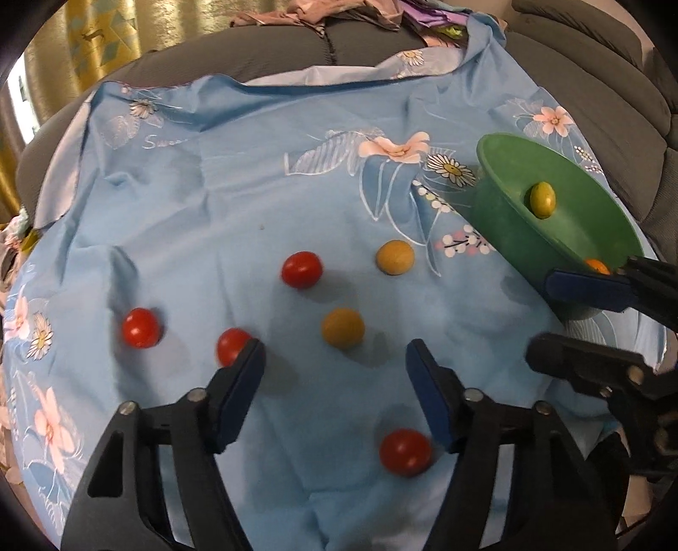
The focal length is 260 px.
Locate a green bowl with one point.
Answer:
[563, 221]

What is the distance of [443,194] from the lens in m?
0.25

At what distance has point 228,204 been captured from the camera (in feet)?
0.73

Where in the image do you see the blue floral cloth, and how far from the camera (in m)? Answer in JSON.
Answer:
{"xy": [211, 190], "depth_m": 0.212}

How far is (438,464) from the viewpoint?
103 millimetres

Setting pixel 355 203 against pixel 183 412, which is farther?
pixel 355 203

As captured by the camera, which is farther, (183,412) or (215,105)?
(215,105)

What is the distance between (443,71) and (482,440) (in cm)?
67.6

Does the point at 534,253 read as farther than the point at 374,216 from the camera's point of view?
No

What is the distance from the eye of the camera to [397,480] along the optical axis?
106 millimetres

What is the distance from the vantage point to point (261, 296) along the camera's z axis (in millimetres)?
186

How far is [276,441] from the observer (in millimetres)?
129

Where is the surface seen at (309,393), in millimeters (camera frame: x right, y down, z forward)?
(-19, 71, 147)

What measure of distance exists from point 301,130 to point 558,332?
0.38 meters

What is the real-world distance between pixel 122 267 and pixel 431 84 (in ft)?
1.98

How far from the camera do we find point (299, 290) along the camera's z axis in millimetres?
189

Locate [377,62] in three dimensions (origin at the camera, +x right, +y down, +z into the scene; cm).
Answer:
(8.4, -48.1, 43.0)

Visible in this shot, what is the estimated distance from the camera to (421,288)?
18.6 centimetres

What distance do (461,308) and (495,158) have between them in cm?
16.7
